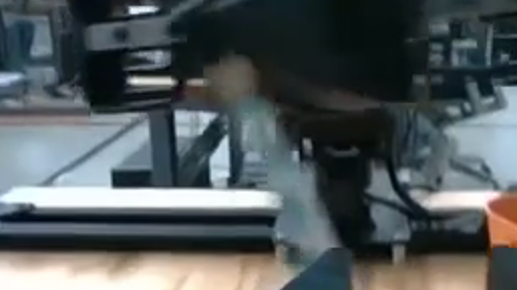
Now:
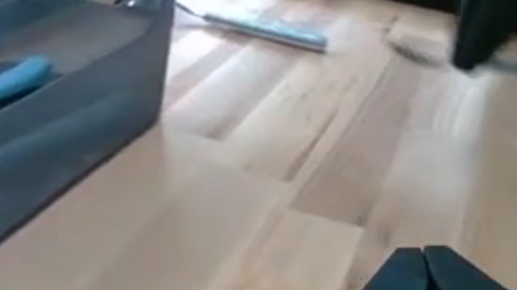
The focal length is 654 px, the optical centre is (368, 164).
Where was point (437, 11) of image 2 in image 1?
[235, 254]
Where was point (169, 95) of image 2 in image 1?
out of view
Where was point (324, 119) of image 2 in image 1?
out of view
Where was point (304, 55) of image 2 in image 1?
out of view
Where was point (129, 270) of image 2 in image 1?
out of view
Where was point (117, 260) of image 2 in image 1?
out of view
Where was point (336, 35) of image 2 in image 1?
out of view
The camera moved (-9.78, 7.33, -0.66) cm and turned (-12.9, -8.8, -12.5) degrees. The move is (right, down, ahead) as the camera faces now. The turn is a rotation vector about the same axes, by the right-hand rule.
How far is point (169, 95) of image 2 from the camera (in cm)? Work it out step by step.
Same point in image 1: out of view, so can't triangulate
Depth ≈ 39.2 cm
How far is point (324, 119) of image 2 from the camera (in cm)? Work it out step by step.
Same point in image 1: out of view, so can't triangulate
Depth ≈ 39.6 cm
